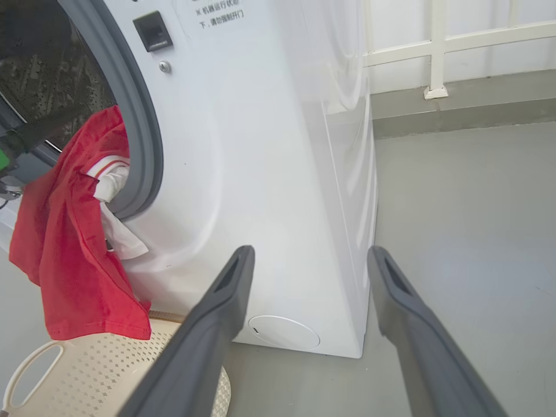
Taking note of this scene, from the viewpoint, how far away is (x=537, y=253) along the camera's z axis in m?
0.458

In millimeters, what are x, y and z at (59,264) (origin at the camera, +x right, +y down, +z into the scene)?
(-271, 70, 369)

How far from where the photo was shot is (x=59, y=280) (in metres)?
0.370

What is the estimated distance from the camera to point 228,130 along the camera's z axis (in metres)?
0.209

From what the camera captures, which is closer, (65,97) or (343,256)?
(343,256)

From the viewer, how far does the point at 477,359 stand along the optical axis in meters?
0.366

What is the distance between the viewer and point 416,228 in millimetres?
590

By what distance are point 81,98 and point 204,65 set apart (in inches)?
20.90

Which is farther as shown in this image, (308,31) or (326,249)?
(326,249)

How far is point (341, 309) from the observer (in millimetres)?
322

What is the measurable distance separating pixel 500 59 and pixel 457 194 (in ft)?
1.799

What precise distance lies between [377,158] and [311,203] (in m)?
0.668

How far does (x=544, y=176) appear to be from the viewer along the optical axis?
0.574m

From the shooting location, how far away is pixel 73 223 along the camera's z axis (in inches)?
13.82

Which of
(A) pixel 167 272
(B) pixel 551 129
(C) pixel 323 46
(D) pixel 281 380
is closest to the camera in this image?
(C) pixel 323 46

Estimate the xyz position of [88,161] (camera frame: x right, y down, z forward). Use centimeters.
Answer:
(-22.4, -5.6, 35.1)

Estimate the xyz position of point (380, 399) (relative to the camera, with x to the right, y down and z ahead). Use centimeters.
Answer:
(13.9, 25.9, 37.0)

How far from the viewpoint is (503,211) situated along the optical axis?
54.7cm

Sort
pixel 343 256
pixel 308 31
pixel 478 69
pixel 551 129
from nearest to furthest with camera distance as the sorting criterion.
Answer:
pixel 308 31, pixel 343 256, pixel 551 129, pixel 478 69

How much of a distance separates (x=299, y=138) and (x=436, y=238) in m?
0.485

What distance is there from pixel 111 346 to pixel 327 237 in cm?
48.1

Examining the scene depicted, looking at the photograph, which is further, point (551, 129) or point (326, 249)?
point (551, 129)

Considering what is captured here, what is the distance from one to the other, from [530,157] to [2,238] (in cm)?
108.0
